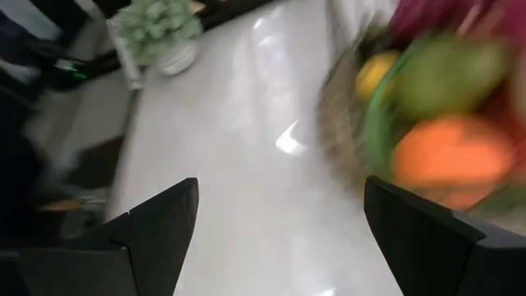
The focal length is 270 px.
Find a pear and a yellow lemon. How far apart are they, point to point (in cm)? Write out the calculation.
Pear: at (454, 72), depth ≈ 20.3 cm
Yellow lemon: at (375, 69), depth ≈ 28.5 cm
Difference across the image ≈ 3.6 cm
Depth difference = 28.5 − 20.3 = 8.2 cm
Total distance = √(difference across the image² + depth difference²) = √(3.6² + 8.2²) = 9.0 cm
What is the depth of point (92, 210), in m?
0.378
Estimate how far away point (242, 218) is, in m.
0.318
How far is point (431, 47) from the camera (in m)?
0.237
